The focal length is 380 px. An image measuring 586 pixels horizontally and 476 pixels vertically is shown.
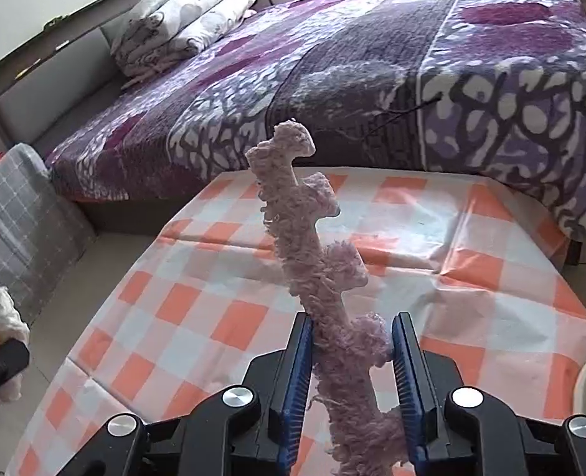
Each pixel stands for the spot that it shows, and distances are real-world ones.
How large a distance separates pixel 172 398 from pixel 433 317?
27.9 centimetres

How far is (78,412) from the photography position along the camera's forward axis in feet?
1.350

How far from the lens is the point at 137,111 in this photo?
3.779ft

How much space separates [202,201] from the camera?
0.650 m

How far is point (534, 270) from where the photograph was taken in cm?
31.3

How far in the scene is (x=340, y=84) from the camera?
0.547 m

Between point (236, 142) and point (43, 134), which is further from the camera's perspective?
point (43, 134)

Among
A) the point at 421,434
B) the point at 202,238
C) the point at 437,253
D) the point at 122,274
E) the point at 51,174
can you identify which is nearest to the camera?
the point at 421,434

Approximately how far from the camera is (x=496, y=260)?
0.333 m

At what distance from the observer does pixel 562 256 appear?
491 millimetres

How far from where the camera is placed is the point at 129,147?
2.942ft

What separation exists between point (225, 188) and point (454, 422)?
0.609 m

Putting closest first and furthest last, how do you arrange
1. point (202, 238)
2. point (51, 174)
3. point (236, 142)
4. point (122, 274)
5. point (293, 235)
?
point (293, 235), point (202, 238), point (236, 142), point (122, 274), point (51, 174)

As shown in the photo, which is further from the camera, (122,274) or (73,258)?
(73,258)

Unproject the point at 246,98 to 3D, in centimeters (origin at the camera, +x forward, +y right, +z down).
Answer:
(68.7, -9.2, -26.0)

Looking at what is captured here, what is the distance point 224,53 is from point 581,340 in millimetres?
1404

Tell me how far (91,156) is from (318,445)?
3.609 ft

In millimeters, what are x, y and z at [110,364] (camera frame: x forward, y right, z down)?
(448, -246, 165)

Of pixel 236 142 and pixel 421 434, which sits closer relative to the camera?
pixel 421 434

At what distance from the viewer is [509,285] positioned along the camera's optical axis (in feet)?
1.009

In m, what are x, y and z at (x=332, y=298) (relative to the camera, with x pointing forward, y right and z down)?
(0.125, 0.013, 0.020)

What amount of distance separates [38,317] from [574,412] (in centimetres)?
158.7

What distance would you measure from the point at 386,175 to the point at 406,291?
0.663ft
